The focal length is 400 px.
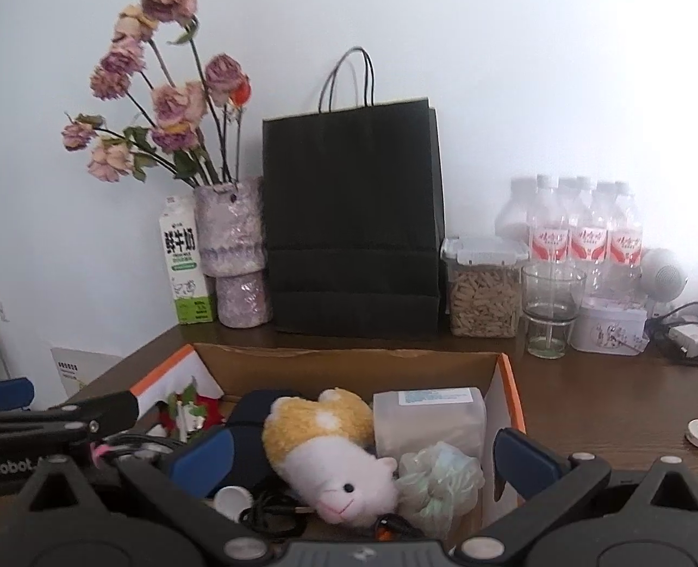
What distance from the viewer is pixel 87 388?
0.493 m

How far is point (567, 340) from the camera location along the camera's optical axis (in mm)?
470

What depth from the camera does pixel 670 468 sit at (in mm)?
62

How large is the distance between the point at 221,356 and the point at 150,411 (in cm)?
10.7

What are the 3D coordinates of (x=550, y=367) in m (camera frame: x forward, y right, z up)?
(0.450, 0.251, -0.099)

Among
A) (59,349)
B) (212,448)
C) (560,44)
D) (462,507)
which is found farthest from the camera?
(59,349)

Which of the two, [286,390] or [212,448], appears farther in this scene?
[286,390]

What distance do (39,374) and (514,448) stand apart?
1.674 meters

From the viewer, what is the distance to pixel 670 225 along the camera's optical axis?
1.637 ft

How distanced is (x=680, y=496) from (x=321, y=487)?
0.217m

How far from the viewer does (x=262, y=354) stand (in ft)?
1.346

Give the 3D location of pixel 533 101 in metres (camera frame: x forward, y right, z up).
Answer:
(0.527, 0.273, 0.286)

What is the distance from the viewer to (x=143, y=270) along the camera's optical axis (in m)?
0.854

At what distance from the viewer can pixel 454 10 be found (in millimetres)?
516

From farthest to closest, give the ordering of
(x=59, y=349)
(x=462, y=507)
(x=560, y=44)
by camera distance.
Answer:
(x=59, y=349)
(x=560, y=44)
(x=462, y=507)

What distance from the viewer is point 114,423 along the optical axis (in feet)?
0.491

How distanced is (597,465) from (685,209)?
2.169ft

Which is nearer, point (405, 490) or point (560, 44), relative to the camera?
point (405, 490)

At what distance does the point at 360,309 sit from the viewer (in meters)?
0.584

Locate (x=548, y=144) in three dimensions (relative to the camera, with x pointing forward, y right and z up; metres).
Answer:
(0.539, 0.299, 0.222)

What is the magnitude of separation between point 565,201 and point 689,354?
0.954 feet

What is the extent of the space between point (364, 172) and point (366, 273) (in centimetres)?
14.2

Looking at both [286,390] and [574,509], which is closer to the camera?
[574,509]
